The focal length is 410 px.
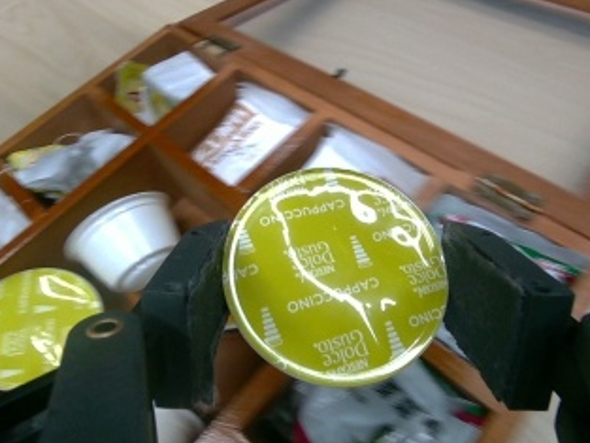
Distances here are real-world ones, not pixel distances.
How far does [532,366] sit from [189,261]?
62mm

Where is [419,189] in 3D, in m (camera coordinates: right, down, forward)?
(0.050, -0.013, 0.164)

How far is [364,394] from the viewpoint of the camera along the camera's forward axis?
138mm

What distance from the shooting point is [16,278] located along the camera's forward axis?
0.184 metres

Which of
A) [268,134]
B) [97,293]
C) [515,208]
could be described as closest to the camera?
[515,208]

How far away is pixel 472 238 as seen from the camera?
80 mm

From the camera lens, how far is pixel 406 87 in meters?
0.262

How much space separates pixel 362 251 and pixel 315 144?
11.6cm

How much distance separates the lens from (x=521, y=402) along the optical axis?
70 mm

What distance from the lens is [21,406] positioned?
0.059 metres

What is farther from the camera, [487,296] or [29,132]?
[29,132]

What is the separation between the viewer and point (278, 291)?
82 mm

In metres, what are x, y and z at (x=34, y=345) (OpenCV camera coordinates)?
(-0.110, 0.053, 0.172)

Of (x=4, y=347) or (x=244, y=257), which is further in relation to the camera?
(x=4, y=347)

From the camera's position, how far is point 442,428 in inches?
4.96

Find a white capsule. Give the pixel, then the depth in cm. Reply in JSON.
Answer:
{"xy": [127, 246], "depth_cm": 18.1}

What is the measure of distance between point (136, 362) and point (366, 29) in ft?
0.979

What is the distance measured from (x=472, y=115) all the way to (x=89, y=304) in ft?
0.758
